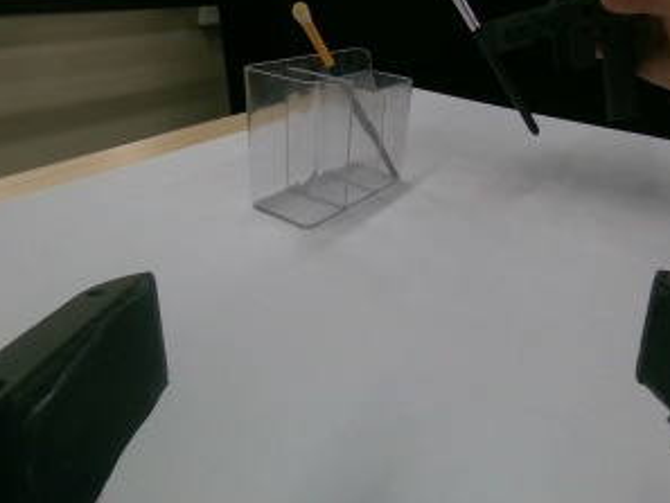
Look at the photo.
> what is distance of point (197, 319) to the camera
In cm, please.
about 25.7 centimeters
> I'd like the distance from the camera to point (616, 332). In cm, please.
about 26.1 centimeters
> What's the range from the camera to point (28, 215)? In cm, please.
about 34.4 centimeters
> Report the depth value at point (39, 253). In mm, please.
about 302 millimeters
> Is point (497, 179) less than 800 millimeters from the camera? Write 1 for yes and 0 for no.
1
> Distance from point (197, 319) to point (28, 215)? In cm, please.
about 17.6 centimeters
